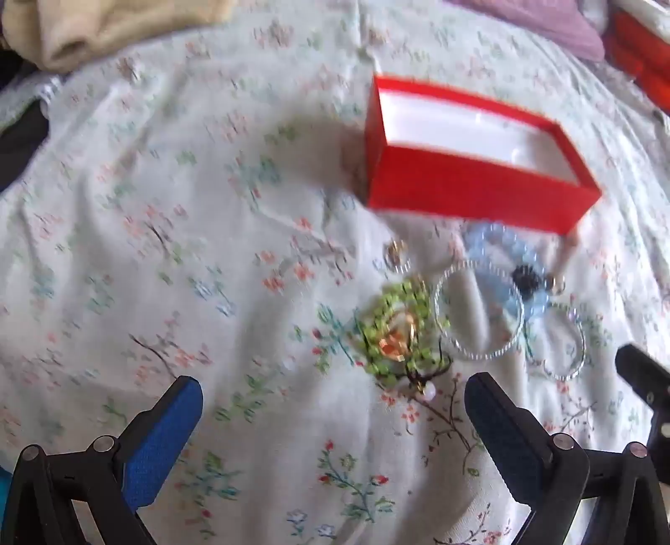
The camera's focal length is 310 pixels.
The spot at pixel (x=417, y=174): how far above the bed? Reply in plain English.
Its height is 3.0cm.

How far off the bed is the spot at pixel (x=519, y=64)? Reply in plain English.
Its height is 1.7cm.

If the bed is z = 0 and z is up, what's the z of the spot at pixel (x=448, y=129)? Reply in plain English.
Its height is 2.9cm.

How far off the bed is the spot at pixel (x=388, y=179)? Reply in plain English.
Its height is 2.3cm.

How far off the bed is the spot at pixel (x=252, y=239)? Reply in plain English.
It's 0.0cm up.

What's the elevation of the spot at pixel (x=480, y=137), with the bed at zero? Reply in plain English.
It's 2.8cm up.

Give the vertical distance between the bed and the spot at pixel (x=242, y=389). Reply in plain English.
Its height is 0.0cm.

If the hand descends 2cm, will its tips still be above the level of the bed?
yes

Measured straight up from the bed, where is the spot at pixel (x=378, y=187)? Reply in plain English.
Its height is 1.5cm.

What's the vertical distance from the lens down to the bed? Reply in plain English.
It's 16.4cm up.

